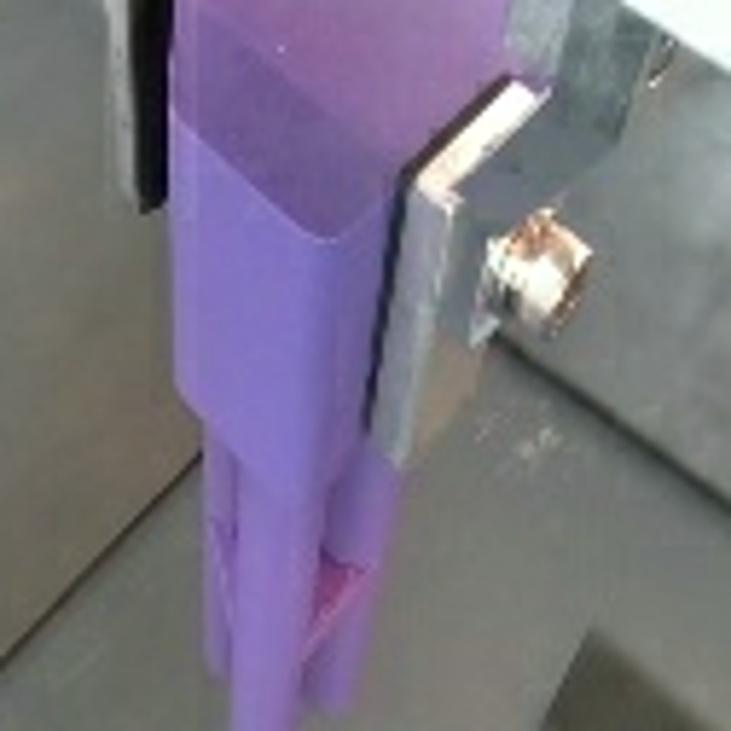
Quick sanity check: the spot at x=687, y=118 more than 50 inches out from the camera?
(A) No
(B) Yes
A
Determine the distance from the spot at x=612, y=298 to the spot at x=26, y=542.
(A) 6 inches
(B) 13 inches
B
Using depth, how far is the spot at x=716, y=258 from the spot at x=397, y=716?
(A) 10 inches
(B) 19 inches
A
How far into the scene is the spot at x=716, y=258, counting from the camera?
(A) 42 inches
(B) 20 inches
B
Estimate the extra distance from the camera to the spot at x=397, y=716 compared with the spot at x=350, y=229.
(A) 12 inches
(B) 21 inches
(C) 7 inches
A
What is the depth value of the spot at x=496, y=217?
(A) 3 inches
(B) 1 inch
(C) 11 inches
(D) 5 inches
D
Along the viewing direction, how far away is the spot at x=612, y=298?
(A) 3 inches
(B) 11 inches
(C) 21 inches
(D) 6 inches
C
